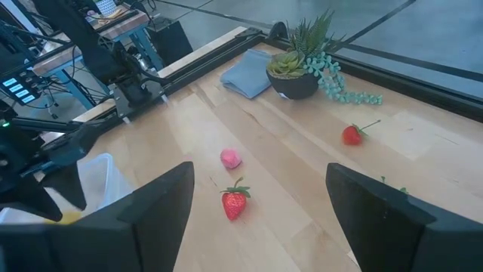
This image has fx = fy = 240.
[INFO] end effector tip to the strawberry at (235, 203) distance: 0.218 metres.
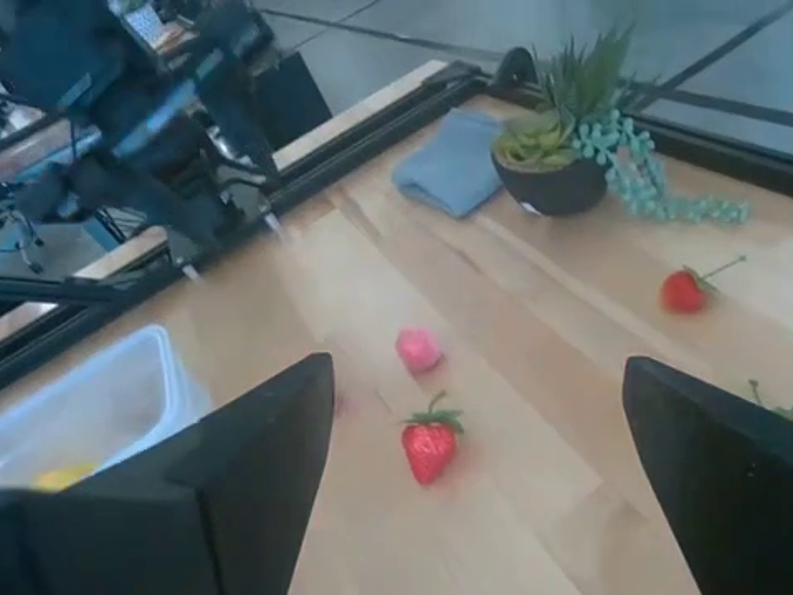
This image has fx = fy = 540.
[INFO] end effector tip to the potted plant at (560, 141) distance: 0.343 metres.
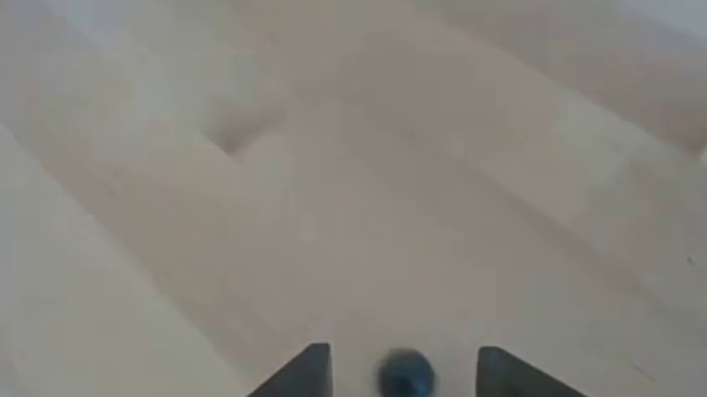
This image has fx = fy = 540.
[INFO] end effector tip to the small dark berry distance: 0.042 metres.
